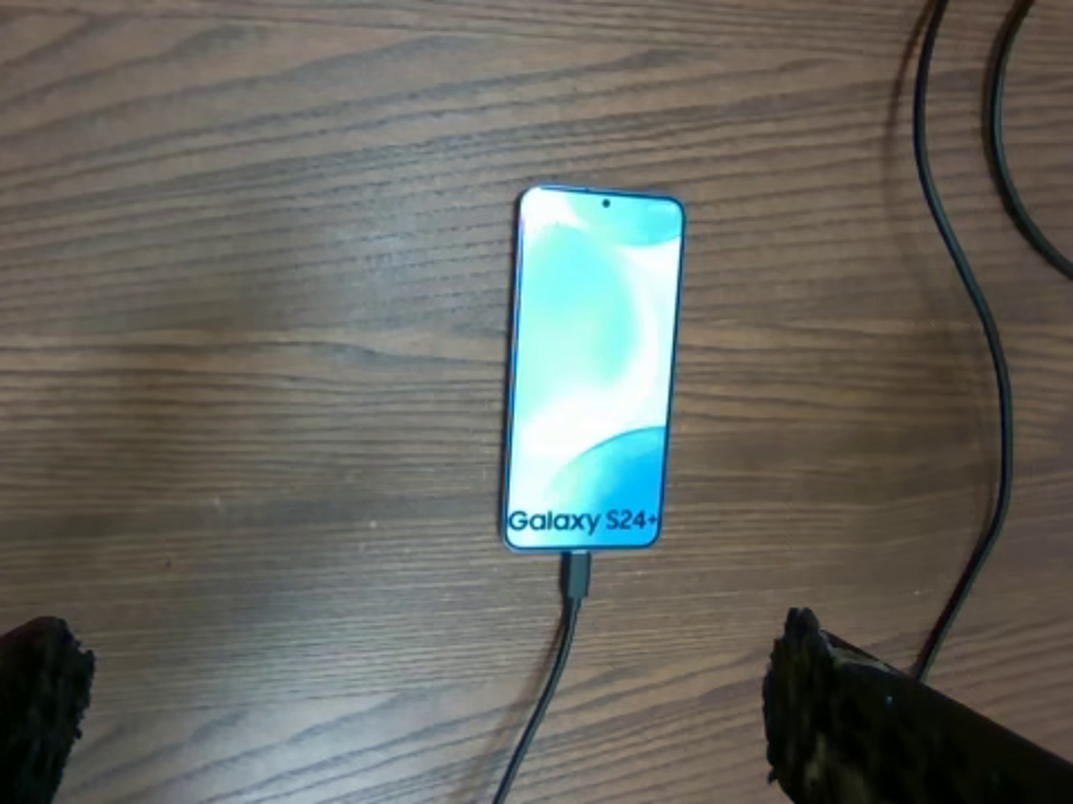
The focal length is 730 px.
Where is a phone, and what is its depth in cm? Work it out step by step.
Pixel: (600, 235)
Edge pixels: (580, 547), (603, 191)
Span in the image = √((603 − 580)² + (547 − 191)²) = 357 px
Real span ≈ 15.6 cm
Depth = focal length × real span / span in the image = 730 × 15.6 / 357 = 31.9 cm
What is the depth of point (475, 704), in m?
0.336
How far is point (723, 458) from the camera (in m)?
0.345
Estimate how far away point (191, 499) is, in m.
0.300
